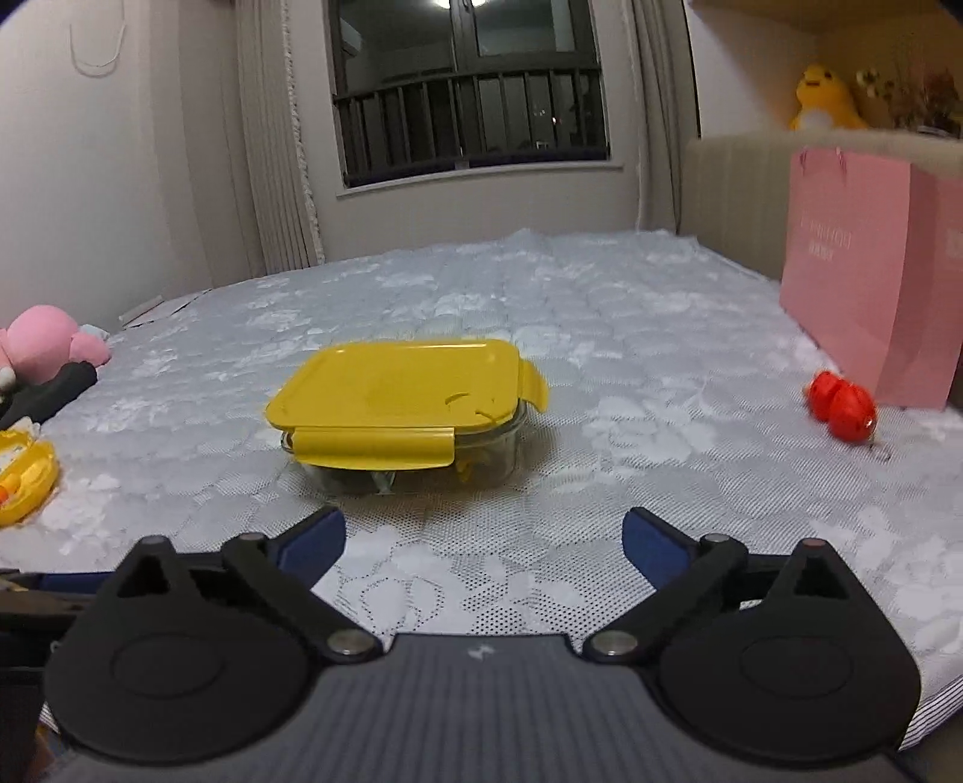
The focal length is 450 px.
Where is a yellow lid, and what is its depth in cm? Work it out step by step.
Location: (362, 406)
Edges: (266, 409), (547, 402)
Span in pixels = √((547 - 266)² + (409 - 402)²) = 281 px
True span ≈ 21.6 cm
Distance = focal length · true span / span in pixels = 450 · 21.6 / 281 = 34.6 cm
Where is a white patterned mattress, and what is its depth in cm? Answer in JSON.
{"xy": [673, 362], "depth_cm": 47.2}
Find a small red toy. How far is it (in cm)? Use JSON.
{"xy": [841, 403], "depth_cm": 29.9}
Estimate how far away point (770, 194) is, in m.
0.742
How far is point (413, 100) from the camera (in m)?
1.871
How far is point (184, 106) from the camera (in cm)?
131.3
